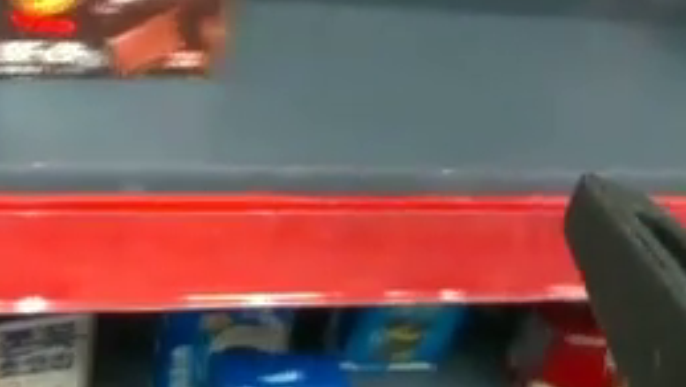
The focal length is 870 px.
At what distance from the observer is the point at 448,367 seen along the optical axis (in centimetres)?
77.5

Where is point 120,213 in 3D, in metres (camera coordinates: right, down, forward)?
(-0.071, 0.006, 0.277)

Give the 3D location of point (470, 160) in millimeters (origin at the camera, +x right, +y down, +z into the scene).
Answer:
(45, -12, 343)

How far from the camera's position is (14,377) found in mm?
540

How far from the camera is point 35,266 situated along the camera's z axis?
270mm

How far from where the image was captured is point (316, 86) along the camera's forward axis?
35.5 centimetres

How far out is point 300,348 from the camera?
686 mm

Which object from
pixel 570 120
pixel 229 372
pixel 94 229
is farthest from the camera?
pixel 229 372

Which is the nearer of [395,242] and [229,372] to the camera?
[395,242]

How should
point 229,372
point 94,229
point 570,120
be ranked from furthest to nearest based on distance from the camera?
point 229,372 > point 570,120 > point 94,229

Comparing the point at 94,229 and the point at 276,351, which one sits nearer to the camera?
the point at 94,229

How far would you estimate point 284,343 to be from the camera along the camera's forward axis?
0.638 metres

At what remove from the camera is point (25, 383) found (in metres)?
0.547

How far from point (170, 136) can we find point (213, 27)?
47mm

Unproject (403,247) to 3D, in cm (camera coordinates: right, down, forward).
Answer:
(2.0, 2.0, 32.5)

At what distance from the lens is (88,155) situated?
0.283m

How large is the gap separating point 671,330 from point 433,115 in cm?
25.5

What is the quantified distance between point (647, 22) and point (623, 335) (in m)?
0.389

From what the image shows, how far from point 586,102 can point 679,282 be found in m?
0.300

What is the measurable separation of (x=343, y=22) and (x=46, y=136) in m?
0.161

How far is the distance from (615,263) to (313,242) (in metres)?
0.192

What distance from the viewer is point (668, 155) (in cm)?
38.5

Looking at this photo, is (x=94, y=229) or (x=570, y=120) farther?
(x=570, y=120)
